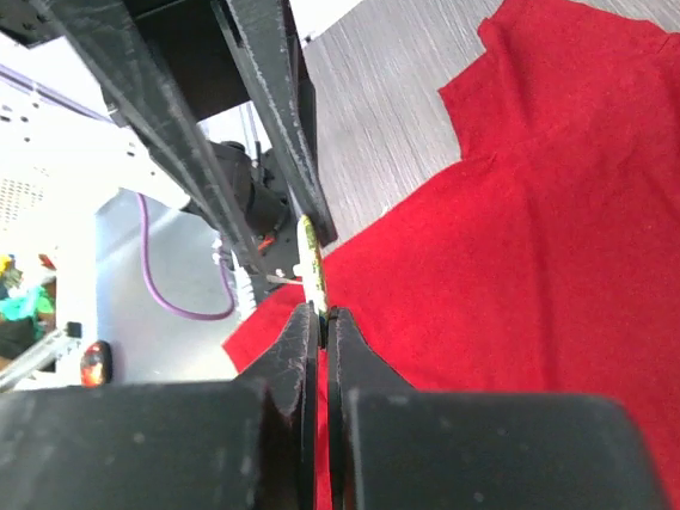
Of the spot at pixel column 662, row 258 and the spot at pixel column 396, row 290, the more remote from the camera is the spot at pixel column 396, row 290.
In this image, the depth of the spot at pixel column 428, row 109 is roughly 53.4cm.
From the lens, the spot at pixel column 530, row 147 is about 45.2cm away.
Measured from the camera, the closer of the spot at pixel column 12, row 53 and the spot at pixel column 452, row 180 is the spot at pixel column 452, row 180.
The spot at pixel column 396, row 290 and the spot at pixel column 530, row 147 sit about 19.4cm from each other.
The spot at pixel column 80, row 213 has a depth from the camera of 92.8cm.
